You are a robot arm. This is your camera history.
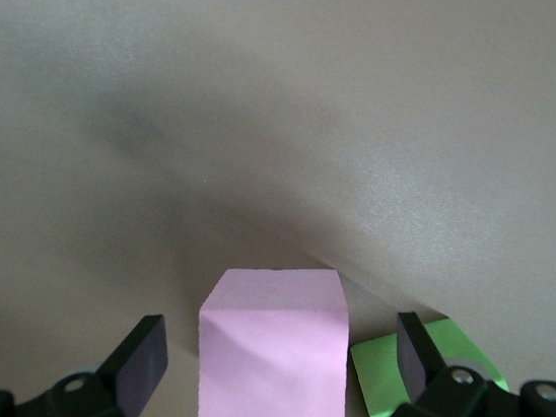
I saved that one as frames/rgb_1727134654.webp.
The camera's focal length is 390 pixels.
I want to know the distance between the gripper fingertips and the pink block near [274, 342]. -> ~10 mm.
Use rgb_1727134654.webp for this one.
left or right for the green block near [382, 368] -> Right.
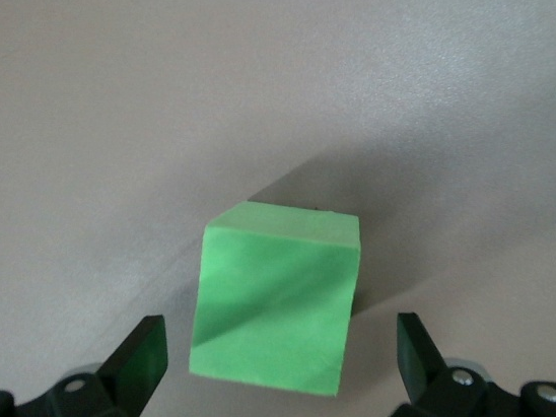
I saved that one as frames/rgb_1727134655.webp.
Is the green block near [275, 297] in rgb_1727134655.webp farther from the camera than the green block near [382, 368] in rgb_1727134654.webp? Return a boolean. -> False
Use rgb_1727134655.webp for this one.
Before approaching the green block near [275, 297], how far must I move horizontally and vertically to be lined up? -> Left 2 mm, up 15 mm.
